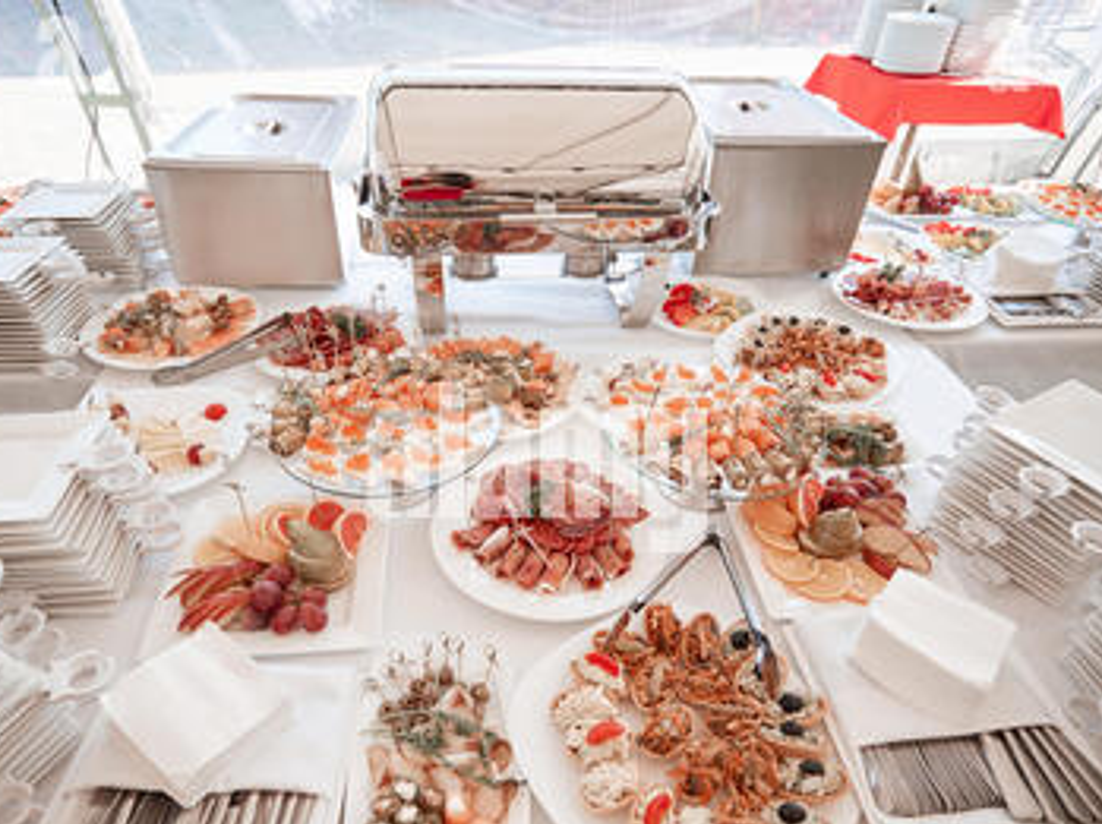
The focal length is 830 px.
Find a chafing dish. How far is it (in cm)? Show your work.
Location: (535, 178)
Edges: (361, 175), (705, 181)
Apparent size = √((705 − 361)² + (181 − 175)²) = 344 px
Physical size ≈ 57.0 cm
Depth = focal length × physical size / apparent size = 830 × 57.0 / 344 = 137.5 cm
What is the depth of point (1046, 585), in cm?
103.6
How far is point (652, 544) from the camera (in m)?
1.108
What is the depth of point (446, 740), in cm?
88.0
